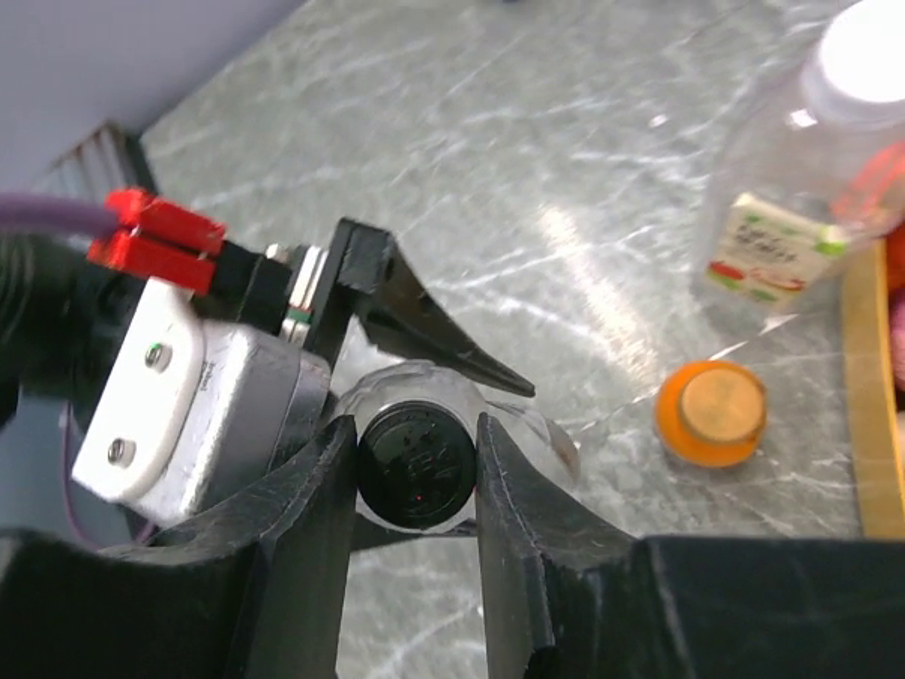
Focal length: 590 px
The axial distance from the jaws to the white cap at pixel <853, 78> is 122mm.
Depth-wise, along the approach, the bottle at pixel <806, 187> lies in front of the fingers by 136mm.
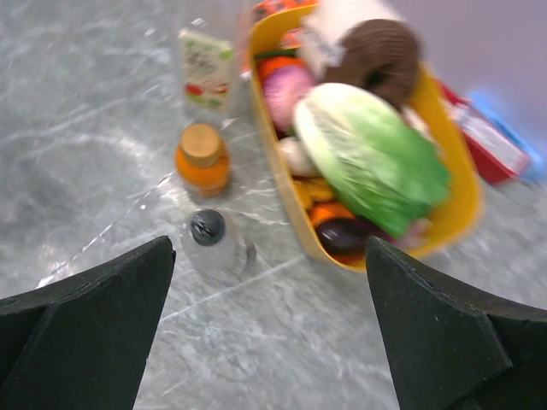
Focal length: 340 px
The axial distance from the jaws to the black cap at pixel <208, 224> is 87mm.
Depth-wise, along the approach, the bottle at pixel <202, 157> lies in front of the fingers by 166mm.
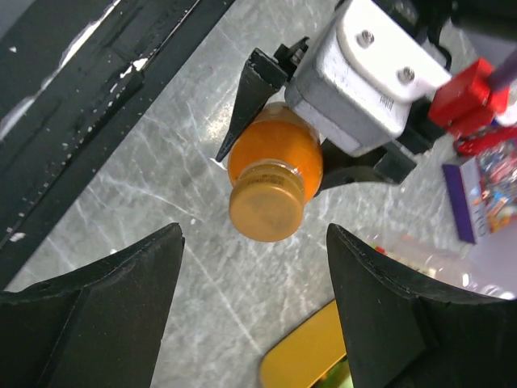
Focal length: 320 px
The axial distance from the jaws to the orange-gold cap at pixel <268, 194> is 19mm.
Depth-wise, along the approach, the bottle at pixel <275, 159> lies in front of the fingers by 49mm.
